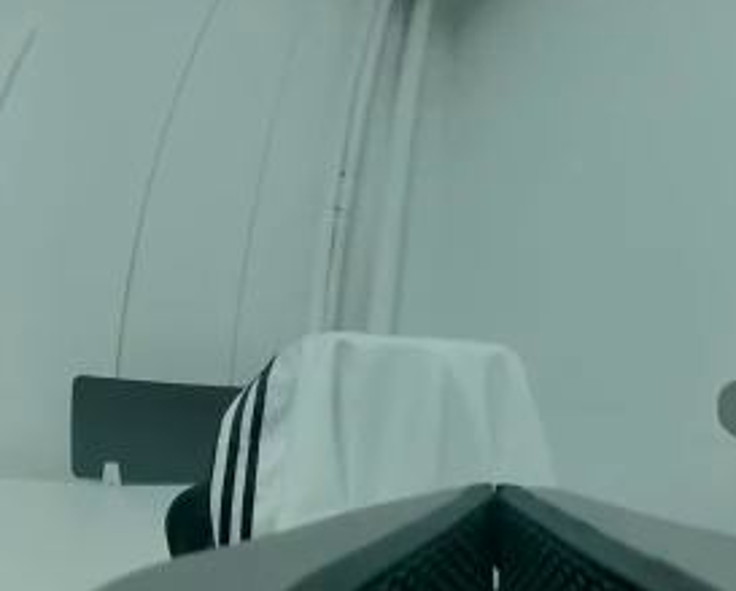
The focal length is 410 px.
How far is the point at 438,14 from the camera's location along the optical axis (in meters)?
1.675

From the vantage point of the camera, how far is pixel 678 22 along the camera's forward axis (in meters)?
0.776

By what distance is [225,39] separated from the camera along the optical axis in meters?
1.211

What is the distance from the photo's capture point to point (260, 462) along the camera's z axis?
0.398m

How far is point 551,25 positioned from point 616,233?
883 millimetres

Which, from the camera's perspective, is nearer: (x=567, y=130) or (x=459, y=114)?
(x=567, y=130)

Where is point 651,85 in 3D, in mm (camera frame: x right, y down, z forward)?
(738, -595, 848)

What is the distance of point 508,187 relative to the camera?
50.59 inches

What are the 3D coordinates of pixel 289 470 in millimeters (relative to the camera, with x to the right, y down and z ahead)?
(-76, 158, 368)

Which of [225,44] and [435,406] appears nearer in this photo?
[435,406]

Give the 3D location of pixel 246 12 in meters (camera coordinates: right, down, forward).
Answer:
(-0.457, -0.927, 1.244)

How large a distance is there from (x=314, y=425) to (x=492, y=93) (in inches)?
58.41

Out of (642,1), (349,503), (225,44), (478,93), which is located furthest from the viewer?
(478,93)

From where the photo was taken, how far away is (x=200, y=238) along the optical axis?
117.2 centimetres

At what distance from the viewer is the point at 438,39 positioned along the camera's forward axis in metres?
1.658

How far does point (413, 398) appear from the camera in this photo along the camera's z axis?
1.293 feet

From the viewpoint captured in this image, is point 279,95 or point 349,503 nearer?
point 349,503

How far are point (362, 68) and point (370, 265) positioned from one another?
0.712 meters

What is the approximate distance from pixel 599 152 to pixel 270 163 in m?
0.994

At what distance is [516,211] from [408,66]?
77.5 cm

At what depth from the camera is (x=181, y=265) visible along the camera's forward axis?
114.4 centimetres

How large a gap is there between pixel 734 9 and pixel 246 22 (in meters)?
1.474

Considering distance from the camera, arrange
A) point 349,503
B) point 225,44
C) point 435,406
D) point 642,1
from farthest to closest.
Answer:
1. point 225,44
2. point 642,1
3. point 435,406
4. point 349,503
